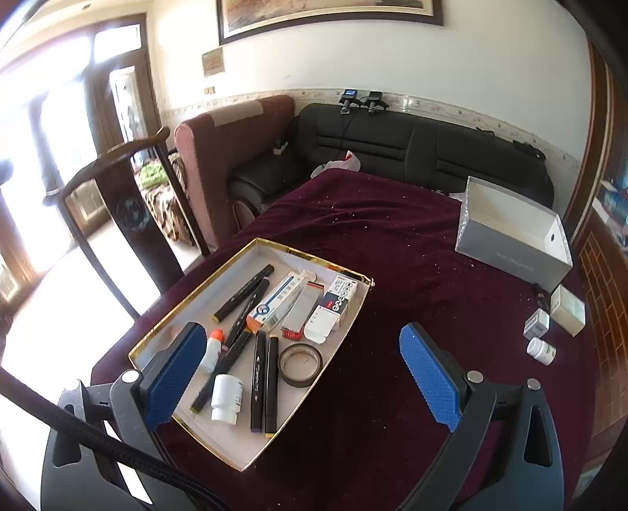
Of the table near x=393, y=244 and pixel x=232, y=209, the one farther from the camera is pixel x=232, y=209.
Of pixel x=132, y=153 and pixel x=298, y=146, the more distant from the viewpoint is pixel x=298, y=146.
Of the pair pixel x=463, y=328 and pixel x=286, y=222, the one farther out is pixel x=286, y=222.
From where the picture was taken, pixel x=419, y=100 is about 114.7 cm away.
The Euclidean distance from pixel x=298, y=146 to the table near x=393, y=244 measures 124.6 cm.
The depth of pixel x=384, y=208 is 55.6 cm.
